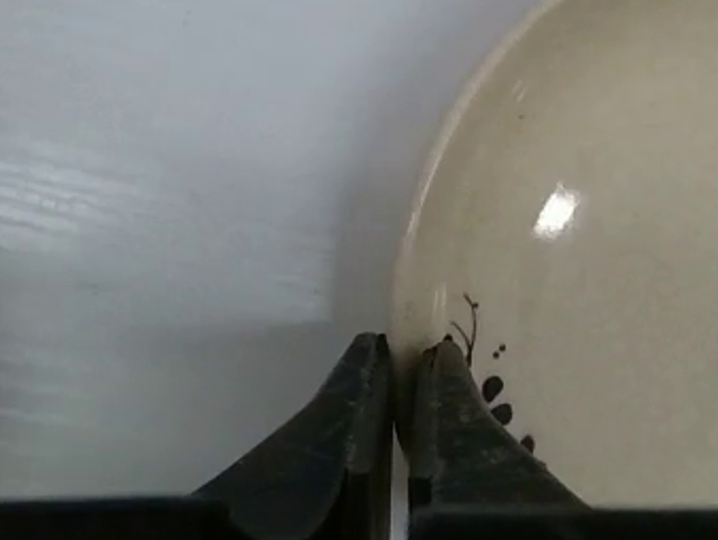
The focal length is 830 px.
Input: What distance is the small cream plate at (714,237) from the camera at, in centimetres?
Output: 16.7 centimetres
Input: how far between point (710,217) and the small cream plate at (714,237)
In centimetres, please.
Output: 0.4 centimetres
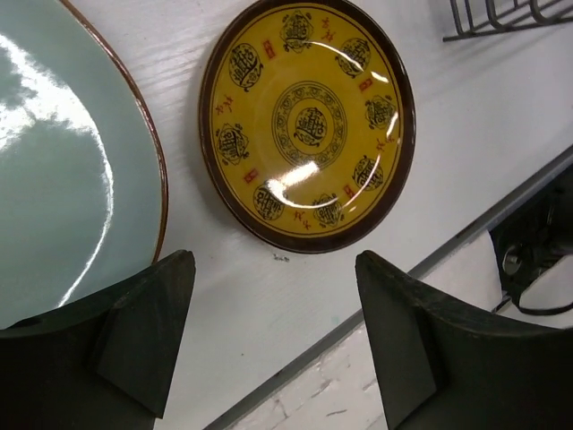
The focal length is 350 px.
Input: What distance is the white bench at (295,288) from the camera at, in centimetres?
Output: 23.4 centimetres
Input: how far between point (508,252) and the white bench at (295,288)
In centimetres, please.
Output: 23.9 centimetres
